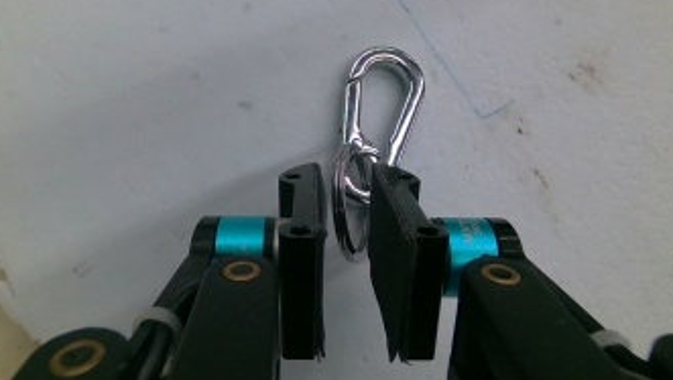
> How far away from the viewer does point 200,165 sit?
Approximately 12.0 cm.
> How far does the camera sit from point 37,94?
Estimated at 11.4 cm.
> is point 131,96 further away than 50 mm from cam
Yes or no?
yes
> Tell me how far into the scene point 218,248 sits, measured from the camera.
About 8.0 cm from the camera.
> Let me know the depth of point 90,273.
10.9 cm.
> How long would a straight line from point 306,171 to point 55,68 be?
The distance is about 8.0 cm.
